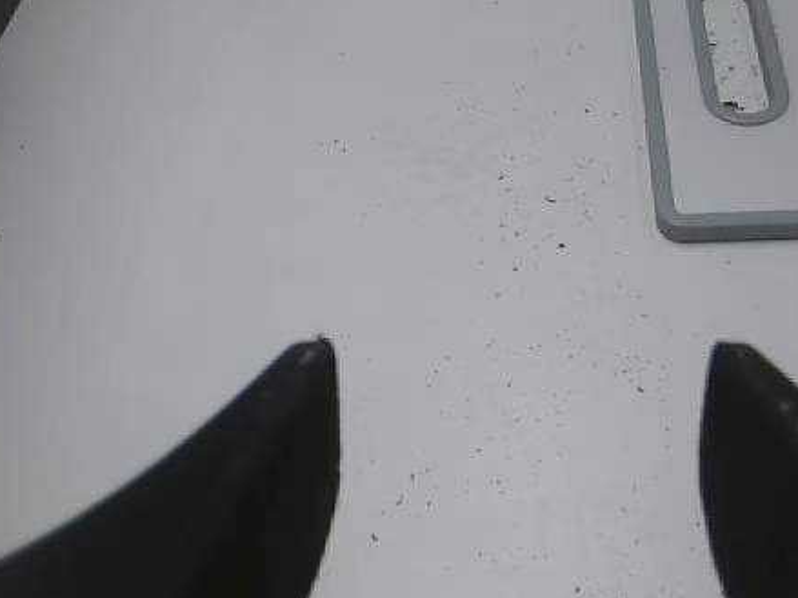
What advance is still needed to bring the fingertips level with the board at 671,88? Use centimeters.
32.2
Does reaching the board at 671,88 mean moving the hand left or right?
right
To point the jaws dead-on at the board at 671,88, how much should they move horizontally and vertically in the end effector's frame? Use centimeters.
7.8 right, then 4.2 down
